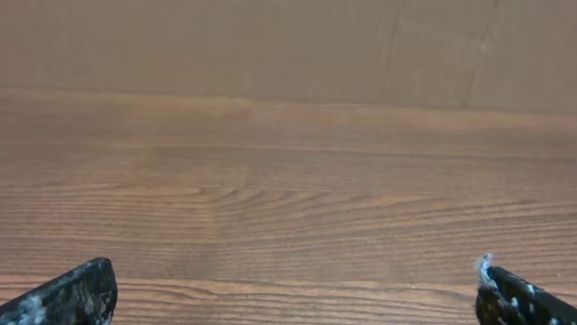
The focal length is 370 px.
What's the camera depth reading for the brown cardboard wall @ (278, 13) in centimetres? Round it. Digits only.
55
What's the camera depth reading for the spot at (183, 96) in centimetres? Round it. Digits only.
61
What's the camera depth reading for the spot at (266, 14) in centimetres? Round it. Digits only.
55
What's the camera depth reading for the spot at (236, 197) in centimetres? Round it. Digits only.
39
